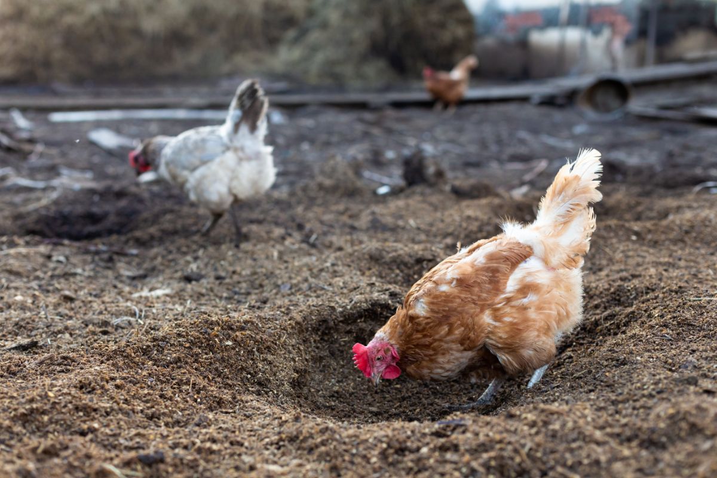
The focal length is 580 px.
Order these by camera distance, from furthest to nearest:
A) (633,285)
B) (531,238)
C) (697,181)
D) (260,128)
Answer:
(697,181), (260,128), (633,285), (531,238)

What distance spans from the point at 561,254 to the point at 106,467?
8.03 feet

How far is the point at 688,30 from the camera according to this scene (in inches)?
554

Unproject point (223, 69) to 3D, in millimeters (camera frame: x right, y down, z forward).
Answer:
(-3678, -4620, 15703)

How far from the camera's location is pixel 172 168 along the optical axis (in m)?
5.31

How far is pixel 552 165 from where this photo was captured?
24.5 ft

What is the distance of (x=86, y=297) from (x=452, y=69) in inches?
526

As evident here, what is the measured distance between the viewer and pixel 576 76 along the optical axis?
1418cm

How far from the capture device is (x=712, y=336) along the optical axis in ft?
9.84

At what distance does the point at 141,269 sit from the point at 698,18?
14607mm

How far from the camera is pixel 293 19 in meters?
16.3

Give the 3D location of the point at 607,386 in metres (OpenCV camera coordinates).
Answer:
(1.20, 0.71, 2.79)

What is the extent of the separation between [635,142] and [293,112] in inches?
234

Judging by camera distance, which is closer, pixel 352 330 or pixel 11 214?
pixel 352 330

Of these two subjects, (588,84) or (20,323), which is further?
(588,84)

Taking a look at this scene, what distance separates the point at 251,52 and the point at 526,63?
24.5ft

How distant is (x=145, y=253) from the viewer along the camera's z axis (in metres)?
5.16

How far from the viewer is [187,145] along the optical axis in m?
5.23

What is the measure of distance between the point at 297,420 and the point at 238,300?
5.22 feet

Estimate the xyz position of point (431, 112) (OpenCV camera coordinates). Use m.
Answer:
(1.45, -2.51, 11.44)

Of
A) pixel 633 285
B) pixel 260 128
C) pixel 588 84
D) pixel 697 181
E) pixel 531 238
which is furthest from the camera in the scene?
pixel 588 84

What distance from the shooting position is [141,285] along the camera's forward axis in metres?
4.48

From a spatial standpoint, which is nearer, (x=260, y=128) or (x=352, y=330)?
(x=352, y=330)
